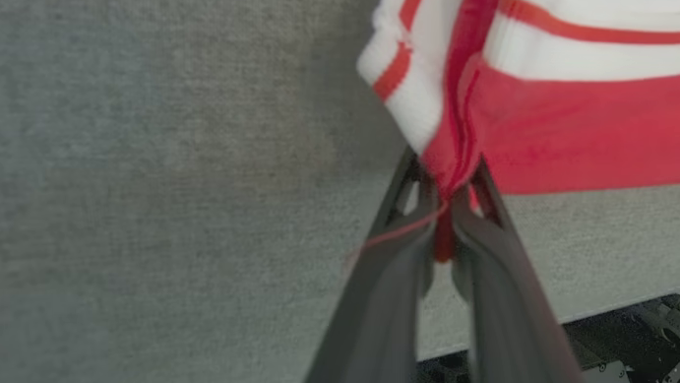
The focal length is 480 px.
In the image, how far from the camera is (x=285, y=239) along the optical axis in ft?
0.413

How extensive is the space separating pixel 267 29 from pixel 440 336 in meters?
0.116

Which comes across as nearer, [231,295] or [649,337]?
[231,295]

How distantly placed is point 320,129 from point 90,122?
0.046m

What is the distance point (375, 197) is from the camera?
0.420ft

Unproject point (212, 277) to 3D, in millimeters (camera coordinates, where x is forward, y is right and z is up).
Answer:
(125, -30, -20)

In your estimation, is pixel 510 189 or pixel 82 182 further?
pixel 510 189

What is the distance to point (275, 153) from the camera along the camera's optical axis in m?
0.115

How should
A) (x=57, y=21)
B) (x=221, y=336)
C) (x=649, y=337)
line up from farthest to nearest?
(x=649, y=337)
(x=221, y=336)
(x=57, y=21)

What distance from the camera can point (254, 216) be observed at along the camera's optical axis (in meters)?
0.120

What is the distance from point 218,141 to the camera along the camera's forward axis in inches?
4.34

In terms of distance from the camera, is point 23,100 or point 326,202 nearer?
point 23,100

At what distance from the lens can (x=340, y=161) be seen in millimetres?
120

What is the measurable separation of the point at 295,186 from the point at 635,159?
0.378 ft

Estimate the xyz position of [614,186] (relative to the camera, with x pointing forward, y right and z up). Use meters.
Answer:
(0.153, 0.094, 0.001)

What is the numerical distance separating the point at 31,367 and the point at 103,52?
0.244 feet

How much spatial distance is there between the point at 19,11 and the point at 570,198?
15.0cm

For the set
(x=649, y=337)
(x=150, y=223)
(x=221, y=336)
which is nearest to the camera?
(x=150, y=223)

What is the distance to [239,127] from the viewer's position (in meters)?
0.110

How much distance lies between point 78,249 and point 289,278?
47 millimetres

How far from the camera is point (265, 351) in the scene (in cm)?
14.1

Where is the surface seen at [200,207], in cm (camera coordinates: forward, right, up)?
(11.6, -3.1, -0.3)

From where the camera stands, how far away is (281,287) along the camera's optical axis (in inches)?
5.21
